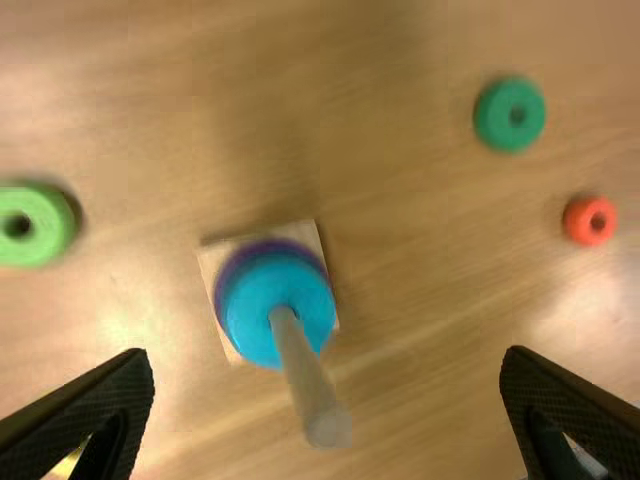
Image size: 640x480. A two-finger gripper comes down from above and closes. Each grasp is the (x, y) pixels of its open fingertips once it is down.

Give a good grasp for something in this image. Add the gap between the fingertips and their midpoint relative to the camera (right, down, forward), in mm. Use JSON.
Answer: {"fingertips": [[496, 69], [511, 164]], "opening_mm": 77, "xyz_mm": [147, -97, 315]}

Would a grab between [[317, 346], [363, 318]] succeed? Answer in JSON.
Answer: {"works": false, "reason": "finger_hits_object"}

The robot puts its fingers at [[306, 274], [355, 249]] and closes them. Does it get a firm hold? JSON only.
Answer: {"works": false, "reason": "finger_hits_object"}

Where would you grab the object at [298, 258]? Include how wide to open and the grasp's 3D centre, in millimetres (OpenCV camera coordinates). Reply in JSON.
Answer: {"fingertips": [[257, 397], [350, 352]], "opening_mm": 36, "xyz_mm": [-7, 49, 139]}

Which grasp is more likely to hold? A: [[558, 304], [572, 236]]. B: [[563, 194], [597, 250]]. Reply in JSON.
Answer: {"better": "B", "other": "finger_hits_object"}

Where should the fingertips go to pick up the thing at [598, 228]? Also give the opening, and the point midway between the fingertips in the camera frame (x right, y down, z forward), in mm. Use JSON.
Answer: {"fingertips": [[576, 256], [588, 186]], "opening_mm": 62, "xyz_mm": [231, -15, 345]}

